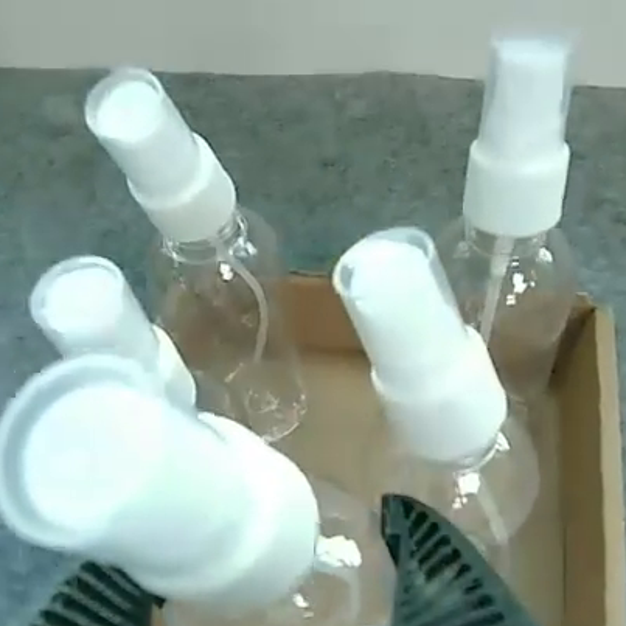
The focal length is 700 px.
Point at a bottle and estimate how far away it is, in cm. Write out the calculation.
Pixel: (218, 272)
Edges: (149, 272), (272, 229)
Span in pixels = √((272 − 149)² + (272 − 229)²) = 130 px
True span ≈ 3.8 cm
Depth = focal length × true span / span in pixels = 700 × 3.8 / 130 = 20.5 cm
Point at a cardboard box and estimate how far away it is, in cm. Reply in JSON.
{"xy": [570, 558], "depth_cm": 22.1}
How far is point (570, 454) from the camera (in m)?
0.235
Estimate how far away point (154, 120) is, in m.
0.145
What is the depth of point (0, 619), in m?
0.236
